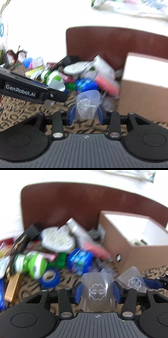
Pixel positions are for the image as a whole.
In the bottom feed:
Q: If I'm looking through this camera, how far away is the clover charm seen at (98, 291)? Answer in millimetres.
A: 125 mm.
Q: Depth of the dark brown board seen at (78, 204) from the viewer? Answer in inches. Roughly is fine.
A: 16 in.
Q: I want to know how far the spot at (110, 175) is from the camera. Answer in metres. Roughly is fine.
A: 0.36 m.
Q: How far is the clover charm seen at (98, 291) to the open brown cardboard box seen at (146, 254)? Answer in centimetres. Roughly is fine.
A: 22 cm.
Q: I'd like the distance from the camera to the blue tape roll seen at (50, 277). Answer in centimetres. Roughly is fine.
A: 27 cm.
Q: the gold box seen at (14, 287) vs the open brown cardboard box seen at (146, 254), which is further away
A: The open brown cardboard box.
